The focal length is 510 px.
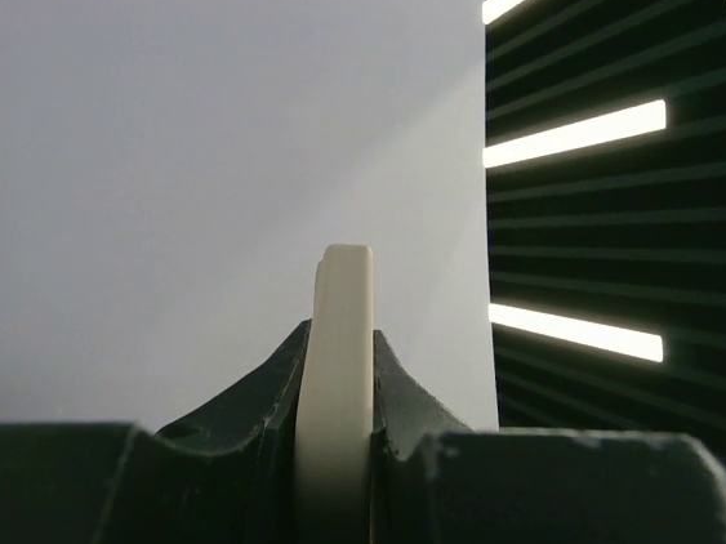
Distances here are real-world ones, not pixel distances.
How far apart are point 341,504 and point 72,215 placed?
78.2 cm

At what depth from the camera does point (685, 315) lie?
2.079 m

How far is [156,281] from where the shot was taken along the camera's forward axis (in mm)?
786

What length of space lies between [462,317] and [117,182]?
691 mm

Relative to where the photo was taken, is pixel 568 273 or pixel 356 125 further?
pixel 568 273

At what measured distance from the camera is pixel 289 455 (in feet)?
0.277

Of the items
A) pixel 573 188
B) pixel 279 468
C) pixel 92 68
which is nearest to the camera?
pixel 279 468

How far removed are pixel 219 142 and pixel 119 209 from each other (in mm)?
186

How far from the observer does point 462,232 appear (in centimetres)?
104.5

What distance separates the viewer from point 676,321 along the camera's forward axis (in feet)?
6.974

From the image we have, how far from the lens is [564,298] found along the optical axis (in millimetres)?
2666

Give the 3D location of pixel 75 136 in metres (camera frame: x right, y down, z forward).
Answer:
(-0.414, -0.196, 0.722)

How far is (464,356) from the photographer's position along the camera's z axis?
107.2cm

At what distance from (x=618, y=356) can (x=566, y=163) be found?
0.967 m

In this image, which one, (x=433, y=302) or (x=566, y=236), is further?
(x=566, y=236)

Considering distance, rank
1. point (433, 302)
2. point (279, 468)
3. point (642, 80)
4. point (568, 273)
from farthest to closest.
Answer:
point (568, 273)
point (642, 80)
point (433, 302)
point (279, 468)

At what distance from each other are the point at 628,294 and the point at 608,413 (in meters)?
0.671

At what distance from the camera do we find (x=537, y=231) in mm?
2720

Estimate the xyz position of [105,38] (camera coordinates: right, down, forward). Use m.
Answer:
(-0.376, -0.341, 0.732)

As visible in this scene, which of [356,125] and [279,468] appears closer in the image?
[279,468]

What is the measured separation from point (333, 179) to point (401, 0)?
35.7 centimetres

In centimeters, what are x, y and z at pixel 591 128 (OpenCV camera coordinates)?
(101.2, -63.7, 225.1)

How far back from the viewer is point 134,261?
2.522 ft
